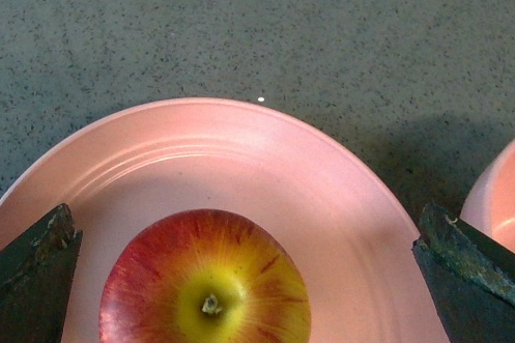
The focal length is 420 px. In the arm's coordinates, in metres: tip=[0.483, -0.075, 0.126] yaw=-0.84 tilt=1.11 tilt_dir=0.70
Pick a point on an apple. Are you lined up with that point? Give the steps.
Apple: at (205, 297)
Spot straight below the gripper: (221, 249)
Error right in the picture: about -0.004 m
Error up in the picture: about -0.014 m
Picture right, in the arm's axes = (cos(yaw), sin(yaw)) = (cos(-0.84), sin(-0.84)) = (0.667, -0.745)
Picture up, in the arm's axes = (-sin(yaw), cos(yaw)) = (0.745, 0.667)
Move = error right * picture right + error up * picture up = -0.004 * (0.667, -0.745) + (-0.014) * (0.745, 0.667) = (-0.013, -0.006) m
New position = tip + move = (0.483, -0.075) + (-0.013, -0.006) = (0.470, -0.081) m
Length of the move = sqrt((-0.013)^2 + (-0.006)^2) = 0.014 m
Lined up (within 0.02 m)? 0.014 < 0.02, so yes
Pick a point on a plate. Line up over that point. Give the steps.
Plate: at (307, 169)
Spot straight below the gripper: (221, 249)
Error right in the picture: about 0.051 m
Error up in the picture: about 0.057 m
Picture right, in the arm's axes = (cos(yaw), sin(yaw)) = (cos(-0.84), sin(-0.84)) = (0.667, -0.745)
Picture up, in the arm's axes = (-sin(yaw), cos(yaw)) = (0.745, 0.667)
Move = error right * picture right + error up * picture up = 0.051 * (0.667, -0.745) + 0.057 * (0.745, 0.667) = (0.076, 0.000) m
New position = tip + move = (0.483, -0.075) + (0.076, 0.000) = (0.559, -0.075) m
Length of the move = sqrt(0.076^2 + 0.000^2) = 0.076 m
Lined up already (within 0.02 m)? 0.076 >= 0.02, so no
